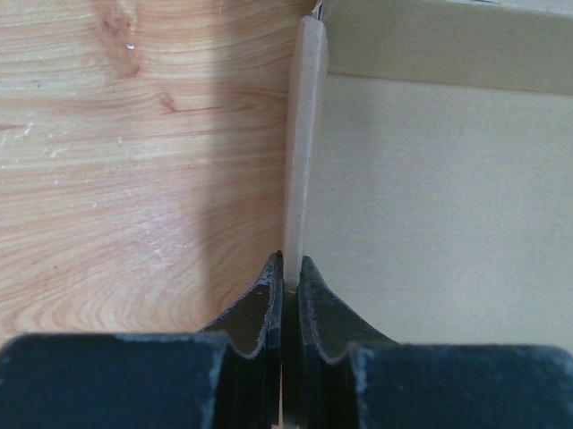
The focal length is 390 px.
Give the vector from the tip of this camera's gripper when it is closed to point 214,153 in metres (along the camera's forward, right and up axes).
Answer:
(0.022, -0.034, 0.046)

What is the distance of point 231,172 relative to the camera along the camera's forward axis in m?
0.173

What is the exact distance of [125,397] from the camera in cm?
3.0

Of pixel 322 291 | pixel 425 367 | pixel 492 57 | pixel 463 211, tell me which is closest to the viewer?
pixel 425 367

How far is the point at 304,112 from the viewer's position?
0.116 metres

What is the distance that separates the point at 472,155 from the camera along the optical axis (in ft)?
0.597

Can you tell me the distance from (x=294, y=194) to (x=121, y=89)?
0.094m

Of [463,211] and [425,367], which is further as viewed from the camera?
[463,211]

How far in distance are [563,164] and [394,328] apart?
4.65 inches

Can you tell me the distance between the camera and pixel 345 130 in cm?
17.5

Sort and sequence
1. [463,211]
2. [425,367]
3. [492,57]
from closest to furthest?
1. [425,367]
2. [492,57]
3. [463,211]

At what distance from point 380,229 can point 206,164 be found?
85 mm

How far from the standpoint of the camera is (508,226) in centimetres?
18.9

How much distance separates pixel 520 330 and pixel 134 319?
0.624 ft

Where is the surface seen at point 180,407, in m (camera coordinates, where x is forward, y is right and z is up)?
(0.030, -0.008, -0.015)

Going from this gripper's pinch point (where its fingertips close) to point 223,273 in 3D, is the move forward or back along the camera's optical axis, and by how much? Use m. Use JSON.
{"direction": "forward", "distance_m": 0.029}

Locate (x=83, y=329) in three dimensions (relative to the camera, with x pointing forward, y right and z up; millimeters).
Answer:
(171, -89, -51)

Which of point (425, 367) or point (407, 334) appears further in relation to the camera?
point (407, 334)

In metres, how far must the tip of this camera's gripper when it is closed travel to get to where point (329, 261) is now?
0.036

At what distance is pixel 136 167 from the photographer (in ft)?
0.546

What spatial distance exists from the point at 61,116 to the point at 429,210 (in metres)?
0.166

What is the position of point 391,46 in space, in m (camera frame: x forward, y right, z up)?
(0.151, 0.041, 0.066)

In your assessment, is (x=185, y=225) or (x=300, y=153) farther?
(x=185, y=225)

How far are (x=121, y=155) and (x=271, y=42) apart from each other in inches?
3.19

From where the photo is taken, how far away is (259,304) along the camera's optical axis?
0.309ft

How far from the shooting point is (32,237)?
0.163 meters

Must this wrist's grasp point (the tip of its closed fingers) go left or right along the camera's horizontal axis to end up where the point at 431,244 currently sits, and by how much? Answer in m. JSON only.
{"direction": "right", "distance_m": 0.068}
